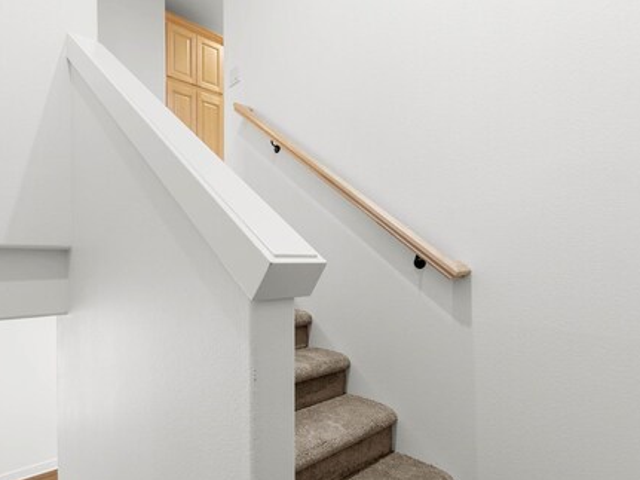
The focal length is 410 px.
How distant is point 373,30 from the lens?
1946mm

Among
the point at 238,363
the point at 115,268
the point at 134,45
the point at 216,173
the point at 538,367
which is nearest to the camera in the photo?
the point at 238,363

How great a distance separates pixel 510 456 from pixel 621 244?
30.4 inches

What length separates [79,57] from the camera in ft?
3.92

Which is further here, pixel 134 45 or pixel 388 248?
pixel 134 45

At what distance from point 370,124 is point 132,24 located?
8.81 ft

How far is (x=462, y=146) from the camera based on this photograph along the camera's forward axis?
64.7 inches

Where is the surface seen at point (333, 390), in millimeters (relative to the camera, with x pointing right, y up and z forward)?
(50, -677, 1822)

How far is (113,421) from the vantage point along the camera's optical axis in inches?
38.9

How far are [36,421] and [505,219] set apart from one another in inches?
197

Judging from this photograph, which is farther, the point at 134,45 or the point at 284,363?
the point at 134,45

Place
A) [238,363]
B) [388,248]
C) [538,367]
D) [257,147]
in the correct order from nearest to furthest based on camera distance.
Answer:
[238,363] → [538,367] → [388,248] → [257,147]

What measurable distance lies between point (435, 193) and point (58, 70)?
4.61 ft

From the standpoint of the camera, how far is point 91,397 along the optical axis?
1.11 m

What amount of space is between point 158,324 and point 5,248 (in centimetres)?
76

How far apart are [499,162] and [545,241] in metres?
0.31

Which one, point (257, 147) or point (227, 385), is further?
point (257, 147)

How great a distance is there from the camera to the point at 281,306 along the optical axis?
0.67 meters

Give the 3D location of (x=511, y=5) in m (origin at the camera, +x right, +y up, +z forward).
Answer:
(0.63, 0.79, 1.55)

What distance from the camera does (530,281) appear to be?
4.79 feet

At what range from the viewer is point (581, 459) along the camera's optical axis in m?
1.33

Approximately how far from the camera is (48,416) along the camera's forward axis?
4.18m

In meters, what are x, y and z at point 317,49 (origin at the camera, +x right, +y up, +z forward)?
(-0.03, 0.96, 2.18)
